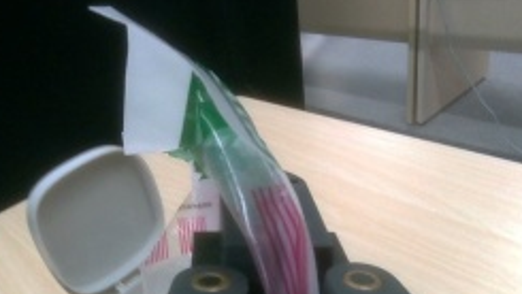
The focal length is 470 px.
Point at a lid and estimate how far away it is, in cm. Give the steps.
Location: (94, 203)
Endpoints: (40, 254), (154, 186)
Span in pixels = √((154 − 40)² + (254 − 186)²) = 133 px
True span ≈ 7.4 cm
Depth = focal length × true span / span in pixels = 470 × 7.4 / 133 = 26.2 cm
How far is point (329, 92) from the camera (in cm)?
215.8
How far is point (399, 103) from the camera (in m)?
1.94
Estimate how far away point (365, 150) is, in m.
0.54
